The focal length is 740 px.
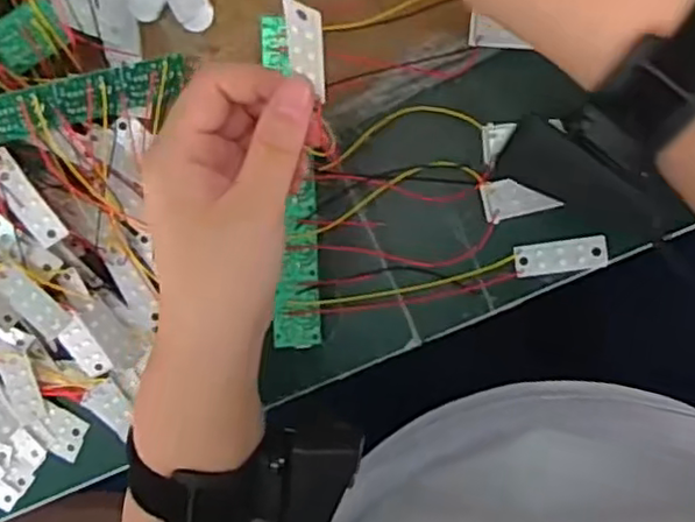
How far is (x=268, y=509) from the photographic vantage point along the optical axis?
1.162 feet

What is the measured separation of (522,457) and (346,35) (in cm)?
23.5

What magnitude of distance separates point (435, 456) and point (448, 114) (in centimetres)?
18.4

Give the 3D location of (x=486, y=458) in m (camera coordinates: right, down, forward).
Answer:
(0.071, 0.101, 0.380)

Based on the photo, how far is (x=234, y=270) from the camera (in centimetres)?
29.4

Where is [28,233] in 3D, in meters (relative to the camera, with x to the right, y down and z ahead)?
(-0.168, -0.014, 0.384)

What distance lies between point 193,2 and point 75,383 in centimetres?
23.0

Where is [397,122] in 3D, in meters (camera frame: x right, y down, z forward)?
(0.026, -0.073, 0.391)

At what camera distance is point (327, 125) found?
400 millimetres

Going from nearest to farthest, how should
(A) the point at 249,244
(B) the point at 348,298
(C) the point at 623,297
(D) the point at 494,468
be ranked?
(A) the point at 249,244
(D) the point at 494,468
(B) the point at 348,298
(C) the point at 623,297

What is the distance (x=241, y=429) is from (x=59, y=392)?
0.547 feet

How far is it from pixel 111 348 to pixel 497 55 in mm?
269

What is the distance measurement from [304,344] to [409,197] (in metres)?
0.098

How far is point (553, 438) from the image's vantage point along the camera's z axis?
38.6cm

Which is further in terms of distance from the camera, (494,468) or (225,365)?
(494,468)

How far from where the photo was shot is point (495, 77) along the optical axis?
1.273 feet

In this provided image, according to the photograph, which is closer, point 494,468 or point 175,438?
point 175,438

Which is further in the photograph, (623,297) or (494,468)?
(623,297)

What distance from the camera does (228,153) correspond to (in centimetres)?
31.9

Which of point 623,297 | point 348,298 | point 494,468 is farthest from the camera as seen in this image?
point 623,297

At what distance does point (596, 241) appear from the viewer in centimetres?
38.8

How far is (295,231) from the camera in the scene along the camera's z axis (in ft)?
1.289

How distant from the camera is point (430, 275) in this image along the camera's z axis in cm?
40.4
